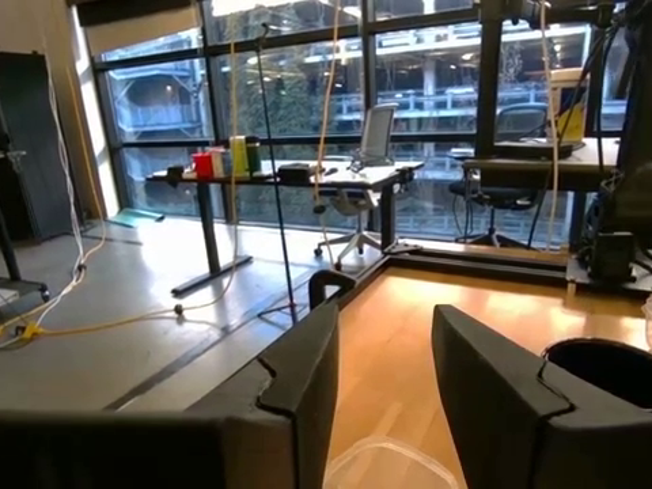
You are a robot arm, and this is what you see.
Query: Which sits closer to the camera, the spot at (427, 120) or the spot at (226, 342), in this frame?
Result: the spot at (226, 342)
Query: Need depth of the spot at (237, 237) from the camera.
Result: 3.49 m
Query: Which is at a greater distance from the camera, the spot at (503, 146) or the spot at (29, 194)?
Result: the spot at (29, 194)
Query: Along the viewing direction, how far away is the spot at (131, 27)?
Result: 3.78 m
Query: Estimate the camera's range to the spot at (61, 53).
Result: 3.89 m
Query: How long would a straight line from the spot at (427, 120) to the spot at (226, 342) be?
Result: 2.15 m
